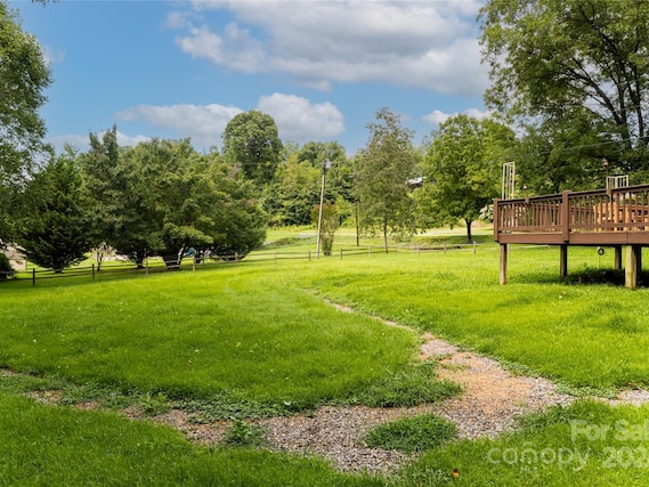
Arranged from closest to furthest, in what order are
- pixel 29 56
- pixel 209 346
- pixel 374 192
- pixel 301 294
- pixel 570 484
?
pixel 570 484 < pixel 209 346 < pixel 301 294 < pixel 29 56 < pixel 374 192

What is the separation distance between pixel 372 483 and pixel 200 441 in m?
1.80

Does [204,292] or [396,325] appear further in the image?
[204,292]

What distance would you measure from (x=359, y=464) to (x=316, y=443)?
0.62 meters

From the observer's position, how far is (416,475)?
3440 millimetres

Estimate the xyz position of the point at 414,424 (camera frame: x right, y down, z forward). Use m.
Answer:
(0.86, 1.74, 4.48)

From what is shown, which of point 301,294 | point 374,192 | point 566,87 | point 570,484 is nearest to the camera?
point 570,484

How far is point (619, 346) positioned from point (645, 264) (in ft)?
29.8

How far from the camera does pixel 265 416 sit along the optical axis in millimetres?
4972

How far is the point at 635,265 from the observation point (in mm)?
9938

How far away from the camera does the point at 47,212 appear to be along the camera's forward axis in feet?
75.9

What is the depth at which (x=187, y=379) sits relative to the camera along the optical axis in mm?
6029

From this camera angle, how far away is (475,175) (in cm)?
3614

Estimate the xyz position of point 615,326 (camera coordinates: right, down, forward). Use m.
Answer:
(4.46, 1.28, 7.17)

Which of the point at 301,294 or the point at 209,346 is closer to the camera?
the point at 209,346

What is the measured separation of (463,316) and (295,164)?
2472 inches

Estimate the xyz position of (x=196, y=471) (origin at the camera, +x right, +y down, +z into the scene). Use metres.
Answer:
(-0.97, 1.73, 3.54)

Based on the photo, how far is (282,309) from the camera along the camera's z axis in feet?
35.2

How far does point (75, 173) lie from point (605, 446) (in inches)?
1089

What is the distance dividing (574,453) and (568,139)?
2239cm

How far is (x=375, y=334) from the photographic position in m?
8.17

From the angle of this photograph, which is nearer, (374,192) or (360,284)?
(360,284)

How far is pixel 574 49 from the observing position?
67.0 ft
